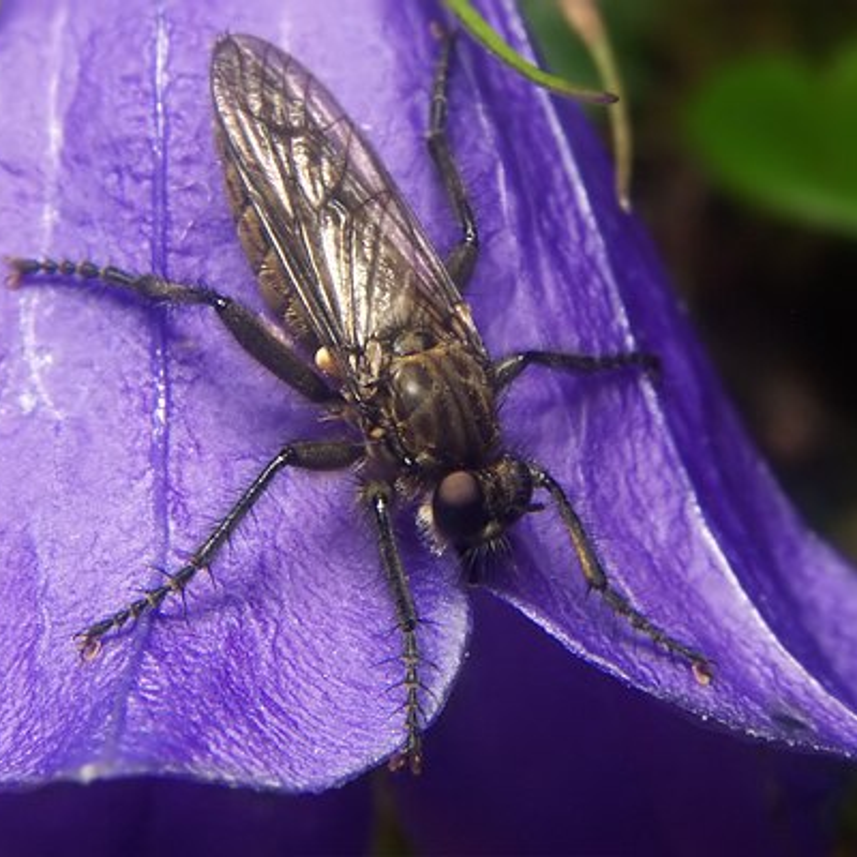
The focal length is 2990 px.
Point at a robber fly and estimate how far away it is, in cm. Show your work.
Position in the image: (363, 339)
Edge pixels: (228, 37), (703, 680)
Size in pixels = sqrt((703 - 228)**2 + (680 - 37)**2) = 799 px
Actual size ~ 1.9 cm
Distance from the camera = focal length * actual size / size in pixels = 2990 * 1.9 / 799 = 7.1 cm
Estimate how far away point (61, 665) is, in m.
0.065
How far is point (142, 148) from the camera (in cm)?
7.3
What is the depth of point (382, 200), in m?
0.074
